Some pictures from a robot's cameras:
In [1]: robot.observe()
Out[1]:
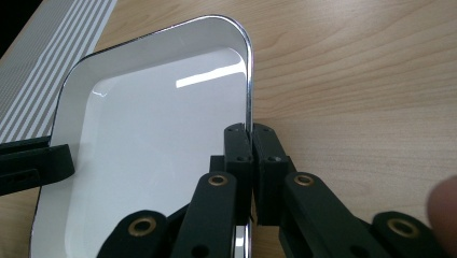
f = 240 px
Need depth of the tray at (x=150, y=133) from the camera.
163 mm

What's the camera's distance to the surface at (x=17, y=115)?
340 mm

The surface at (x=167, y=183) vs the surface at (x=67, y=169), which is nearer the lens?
the surface at (x=167, y=183)

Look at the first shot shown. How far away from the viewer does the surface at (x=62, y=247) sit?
159 mm

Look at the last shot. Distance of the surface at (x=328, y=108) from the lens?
155 mm

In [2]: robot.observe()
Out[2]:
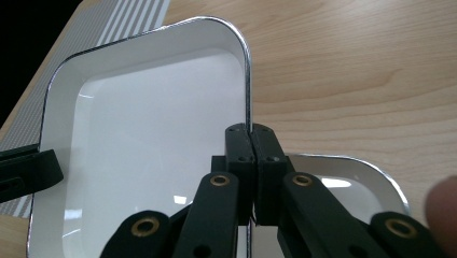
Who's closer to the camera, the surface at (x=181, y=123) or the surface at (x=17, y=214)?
the surface at (x=181, y=123)

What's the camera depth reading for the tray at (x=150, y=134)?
164 mm

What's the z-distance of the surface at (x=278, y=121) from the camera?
197 mm

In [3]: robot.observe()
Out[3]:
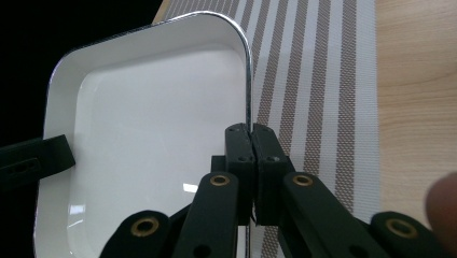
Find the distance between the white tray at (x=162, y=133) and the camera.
152 mm

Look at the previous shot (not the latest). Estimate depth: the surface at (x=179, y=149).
150 mm

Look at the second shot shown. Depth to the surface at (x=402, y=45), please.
181 mm

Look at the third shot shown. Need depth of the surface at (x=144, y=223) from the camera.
55 mm

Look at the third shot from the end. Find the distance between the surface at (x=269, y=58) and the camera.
195 mm

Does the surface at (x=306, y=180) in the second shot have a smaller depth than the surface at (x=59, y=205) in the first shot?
yes

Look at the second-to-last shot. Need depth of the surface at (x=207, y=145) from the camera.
139 mm

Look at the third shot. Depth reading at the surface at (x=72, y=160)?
165 mm

